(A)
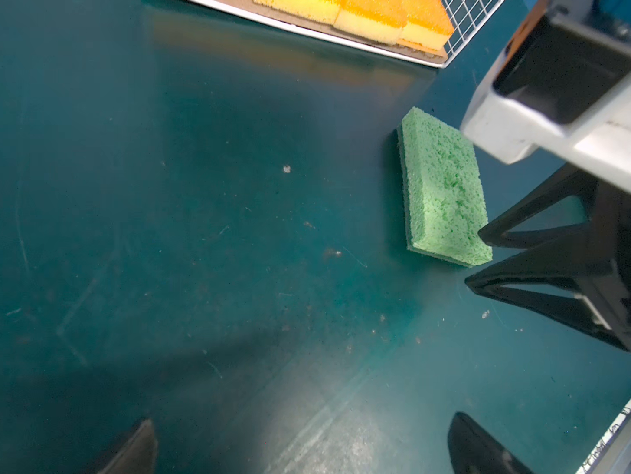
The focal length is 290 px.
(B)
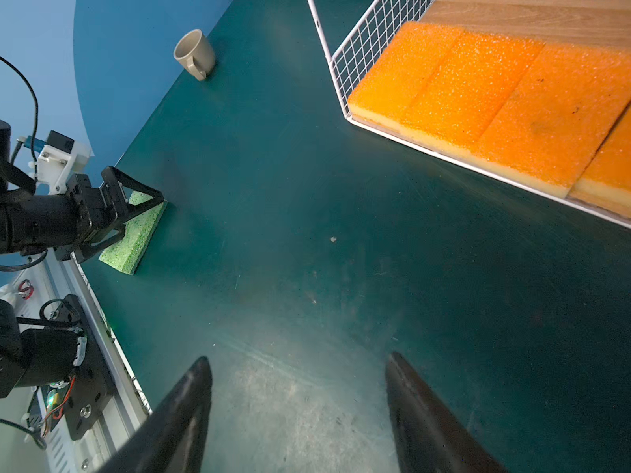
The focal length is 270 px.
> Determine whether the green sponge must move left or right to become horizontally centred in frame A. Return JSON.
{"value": "left"}
